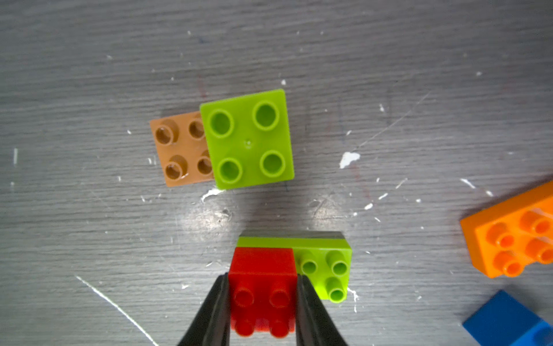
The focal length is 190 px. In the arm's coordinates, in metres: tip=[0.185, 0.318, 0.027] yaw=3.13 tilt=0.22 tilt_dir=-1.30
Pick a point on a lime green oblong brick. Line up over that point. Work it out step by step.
Lime green oblong brick: pixel (325, 263)
Going straight down, the gripper lands at: (270, 284)
Error right in the image ~ 0.028 m
Error up in the image ~ 0.005 m
Image right, in the arm's axes = (cos(yaw), sin(yaw)) = (cos(3.13), sin(3.13)) = (-1.000, 0.012)
Image up, in the arm's axes = (-sin(yaw), cos(yaw)) = (-0.012, -1.000)
Move = error right * image right + error up * image up = 0.028 * (-1.000, 0.012) + 0.005 * (-0.012, -1.000) = (-0.028, -0.005) m
Target = tip + move = (0.185, 0.318) + (-0.028, -0.005) = (0.157, 0.313) m
Length of the move = sqrt((-0.028)**2 + (-0.005)**2) = 0.028 m
Lined up before moving (within 0.02 m)? 0.028 >= 0.02, so no
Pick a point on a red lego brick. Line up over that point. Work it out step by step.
Red lego brick: pixel (263, 270)
Going straight down, the gripper lands at: (270, 284)
Error right in the image ~ -0.004 m
Error up in the image ~ 0.012 m
Image right, in the arm's axes = (cos(yaw), sin(yaw)) = (cos(3.13), sin(3.13)) = (-1.000, 0.012)
Image up, in the arm's axes = (-sin(yaw), cos(yaw)) = (-0.012, -1.000)
Move = error right * image right + error up * image up = -0.004 * (-1.000, 0.012) + 0.012 * (-0.012, -1.000) = (0.004, -0.012) m
Target = tip + move = (0.185, 0.318) + (0.004, -0.012) = (0.189, 0.306) m
Length of the move = sqrt(0.004**2 + (-0.012)**2) = 0.013 m
Lined up before moving (within 0.02 m)? 0.013 < 0.02, so yes
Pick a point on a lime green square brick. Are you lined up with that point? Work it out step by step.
Lime green square brick: pixel (247, 139)
Going straight down, the gripper lands at: (270, 284)
Error right in the image ~ -0.009 m
Error up in the image ~ 0.067 m
Image right, in the arm's axes = (cos(yaw), sin(yaw)) = (cos(3.13), sin(3.13)) = (-1.000, 0.012)
Image up, in the arm's axes = (-sin(yaw), cos(yaw)) = (-0.012, -1.000)
Move = error right * image right + error up * image up = -0.009 * (-1.000, 0.012) + 0.067 * (-0.012, -1.000) = (0.008, -0.067) m
Target = tip + move = (0.185, 0.318) + (0.008, -0.067) = (0.193, 0.251) m
Length of the move = sqrt(0.008**2 + (-0.067)**2) = 0.067 m
Lined up (within 0.02 m)? 0.067 >= 0.02, so no
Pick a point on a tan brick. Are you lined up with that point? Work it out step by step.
Tan brick: pixel (179, 150)
Going straight down, the gripper lands at: (270, 284)
Error right in the image ~ -0.045 m
Error up in the image ~ 0.059 m
Image right, in the arm's axes = (cos(yaw), sin(yaw)) = (cos(3.13), sin(3.13)) = (-1.000, 0.012)
Image up, in the arm's axes = (-sin(yaw), cos(yaw)) = (-0.012, -1.000)
Move = error right * image right + error up * image up = -0.045 * (-1.000, 0.012) + 0.059 * (-0.012, -1.000) = (0.044, -0.060) m
Target = tip + move = (0.185, 0.318) + (0.044, -0.060) = (0.229, 0.258) m
Length of the move = sqrt(0.044**2 + (-0.060)**2) = 0.074 m
Lined up (within 0.02 m)? 0.074 >= 0.02, so no
